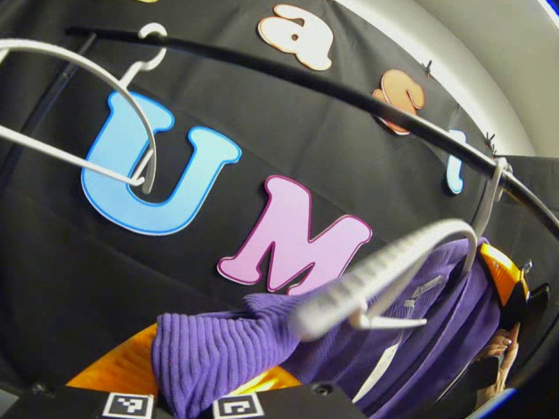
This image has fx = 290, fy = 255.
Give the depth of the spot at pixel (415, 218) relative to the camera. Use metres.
0.858

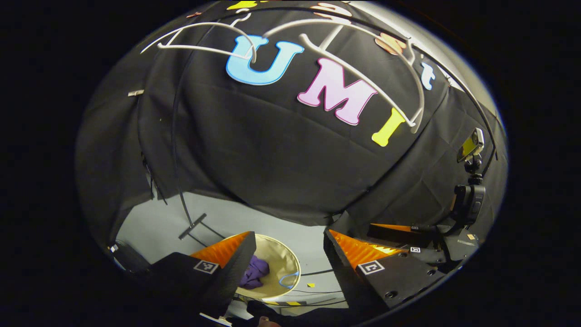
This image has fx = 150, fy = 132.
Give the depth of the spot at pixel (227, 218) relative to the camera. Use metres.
0.953

